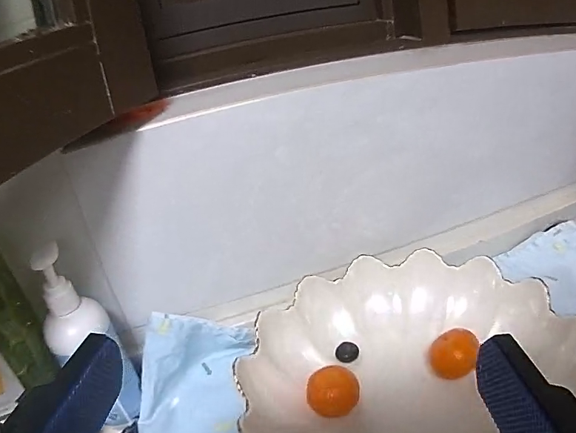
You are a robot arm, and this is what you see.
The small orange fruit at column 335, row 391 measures 4.3 cm across.
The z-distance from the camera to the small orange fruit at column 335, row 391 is 34.6 cm.
